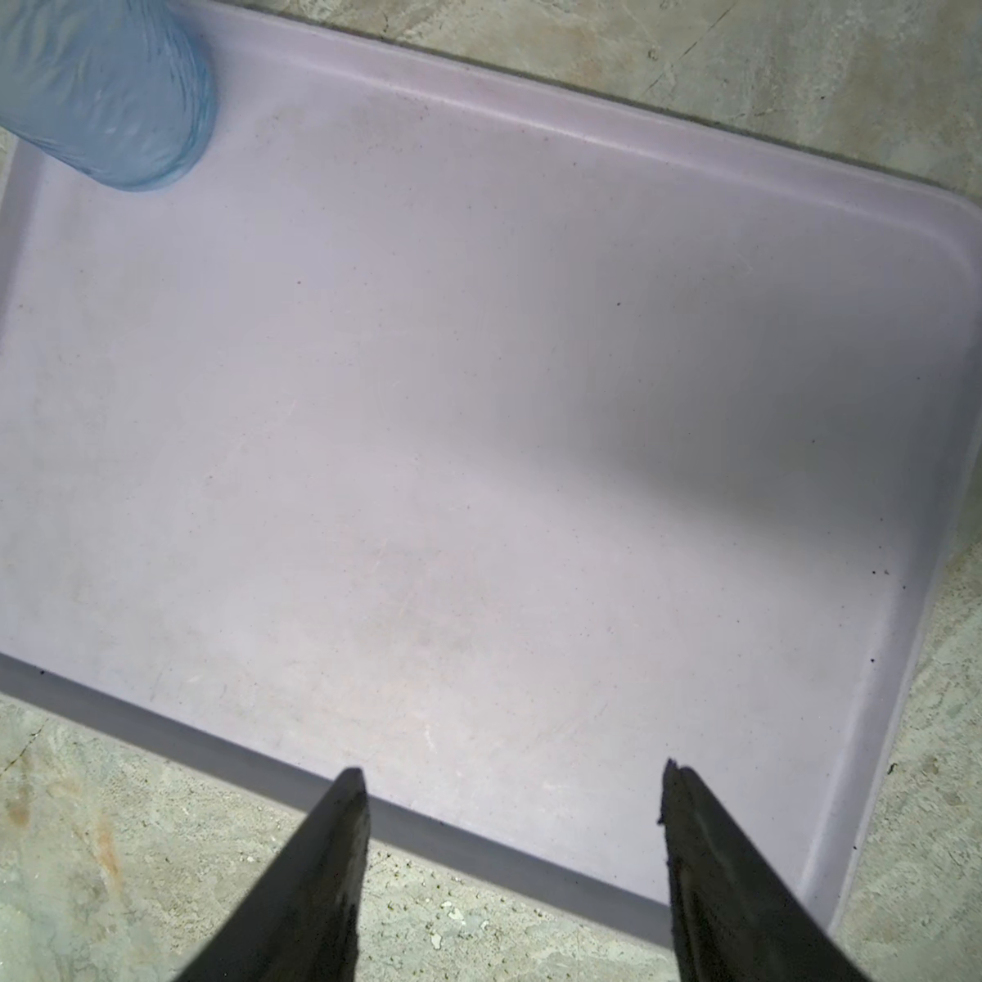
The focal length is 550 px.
Lateral offset direction of the tray located at (455,452) relative to the TCP: left or right? left
tcp to the tray located at (455,452) along the approach axis, how far
Measure in cm. 13.6
